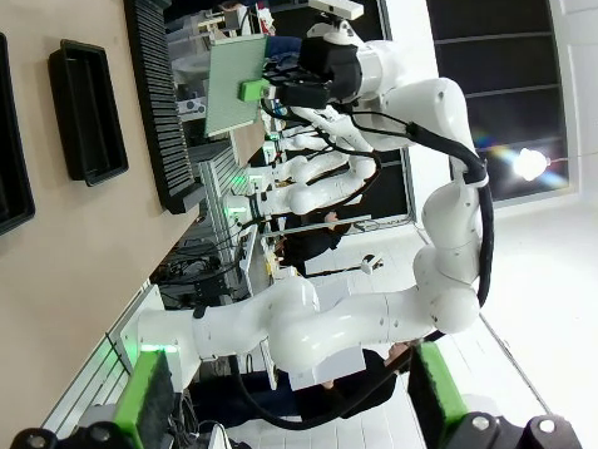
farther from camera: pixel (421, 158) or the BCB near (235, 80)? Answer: pixel (421, 158)
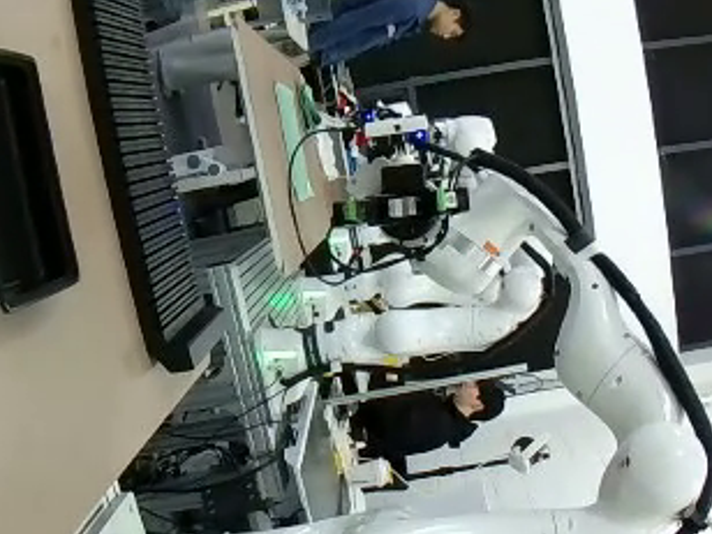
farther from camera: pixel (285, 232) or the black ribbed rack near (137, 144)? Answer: pixel (285, 232)
